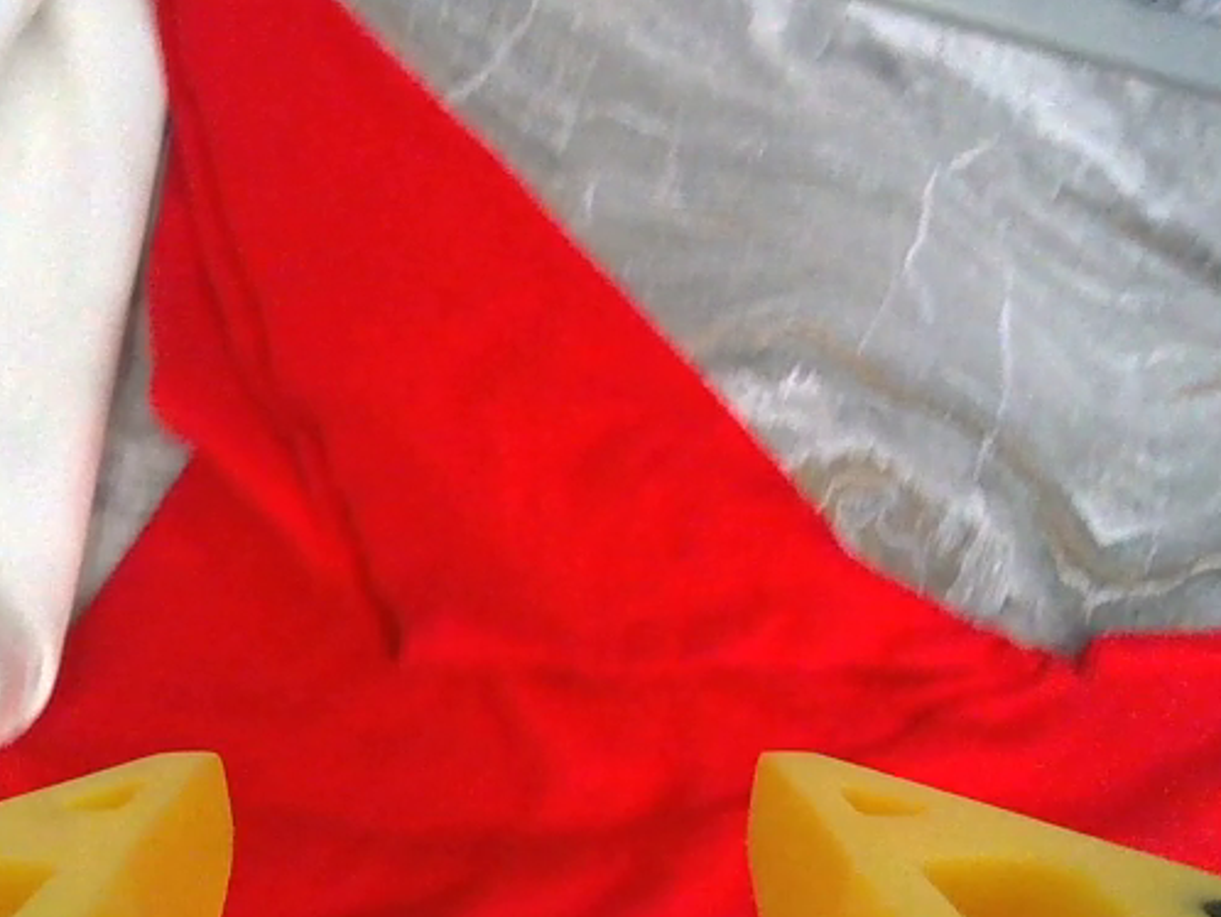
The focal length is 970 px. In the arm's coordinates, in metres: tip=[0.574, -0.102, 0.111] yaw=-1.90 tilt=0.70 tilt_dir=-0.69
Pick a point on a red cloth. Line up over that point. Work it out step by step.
Red cloth: pixel (489, 604)
Spot straight below the gripper: (364, 737)
Error right in the picture ≈ 0.022 m
Error up in the picture ≈ 0.022 m
Picture right, in the arm's axes = (cos(yaw), sin(yaw)) = (cos(-1.90), sin(-1.90)) = (-0.323, -0.946)
Picture up, in the arm's axes = (-sin(yaw), cos(yaw)) = (0.946, -0.323)
Move = error right × picture right + error up × picture up = 0.022 × (-0.323, -0.946) + 0.022 × (0.946, -0.323) = (0.014, -0.028) m
New position = tip + move = (0.574, -0.102) + (0.014, -0.028) = (0.588, -0.130) m
Distance to move = √(0.014² + (-0.028)²) = 0.031 m
Lined up before moving (within 0.02 m)? 0.031 ≥ 0.02, so no
